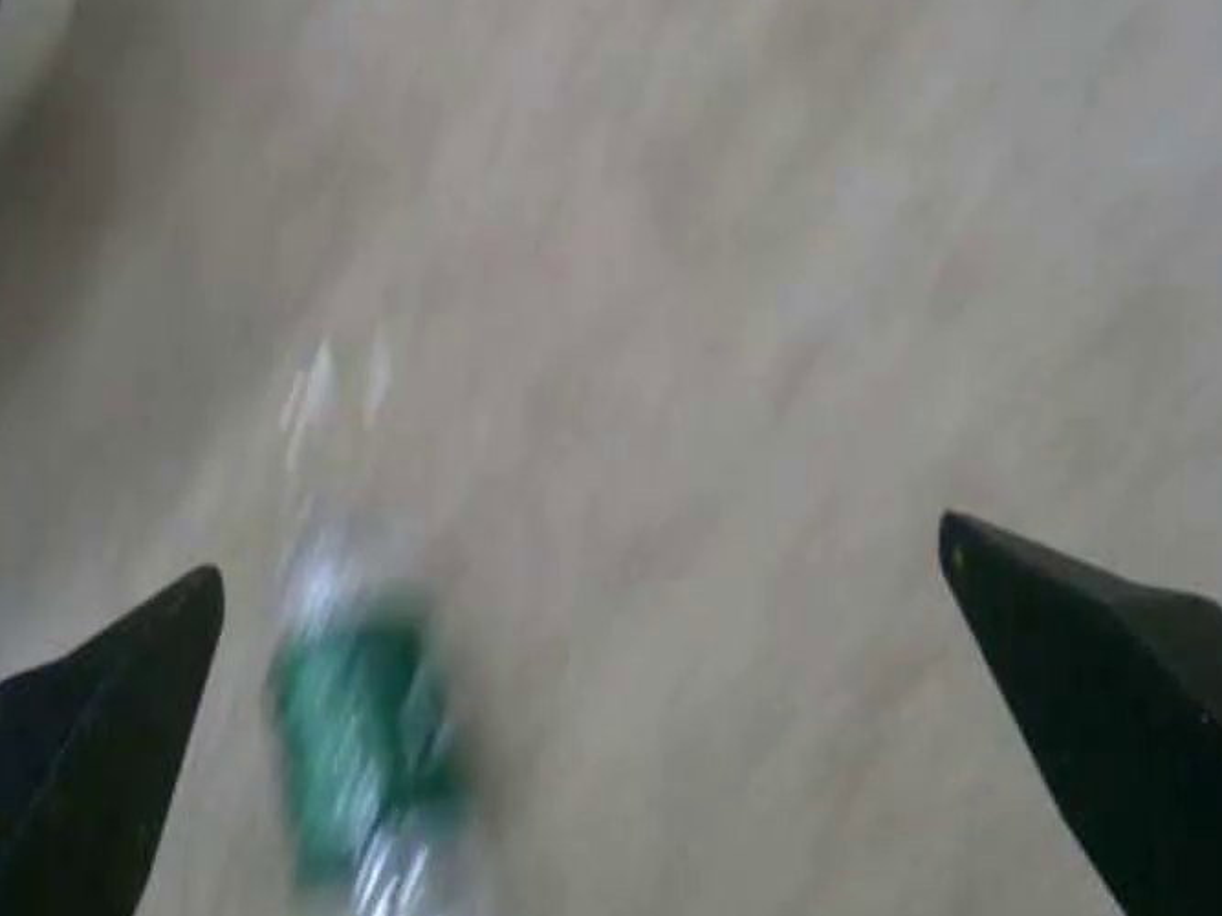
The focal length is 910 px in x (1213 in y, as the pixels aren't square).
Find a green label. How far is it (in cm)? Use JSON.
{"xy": [369, 746], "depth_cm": 32.4}
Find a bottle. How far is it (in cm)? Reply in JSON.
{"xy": [394, 880], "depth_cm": 32.4}
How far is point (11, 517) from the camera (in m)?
0.440
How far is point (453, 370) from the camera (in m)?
0.413
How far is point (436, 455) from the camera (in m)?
0.396
